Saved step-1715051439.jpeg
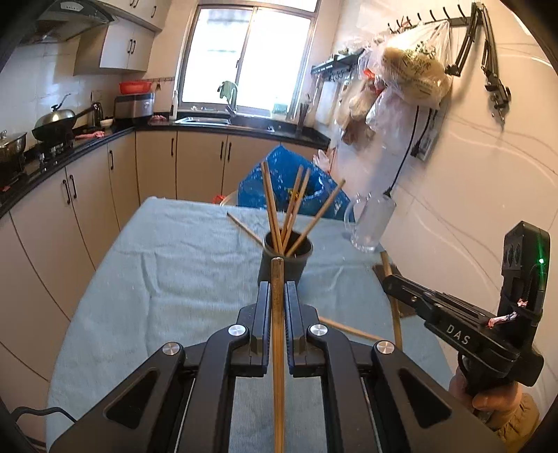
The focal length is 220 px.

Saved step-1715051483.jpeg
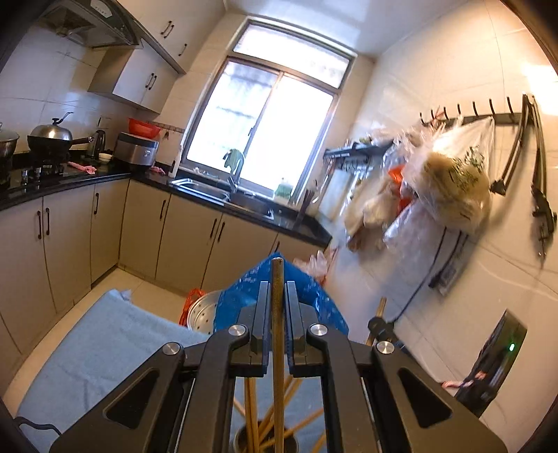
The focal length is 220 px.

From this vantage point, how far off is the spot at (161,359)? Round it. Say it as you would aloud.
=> six centimetres
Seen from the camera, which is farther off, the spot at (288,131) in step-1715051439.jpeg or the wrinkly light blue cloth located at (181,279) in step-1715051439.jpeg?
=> the spot at (288,131) in step-1715051439.jpeg
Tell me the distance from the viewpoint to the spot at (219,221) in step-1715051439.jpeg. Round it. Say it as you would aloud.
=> fifty-three centimetres
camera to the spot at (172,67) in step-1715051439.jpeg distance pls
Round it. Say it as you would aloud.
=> one hundred thirty-four centimetres
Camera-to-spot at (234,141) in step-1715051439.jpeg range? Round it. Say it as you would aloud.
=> one hundred thirty-six centimetres
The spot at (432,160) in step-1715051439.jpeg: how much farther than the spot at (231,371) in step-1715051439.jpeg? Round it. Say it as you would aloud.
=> forty-six centimetres
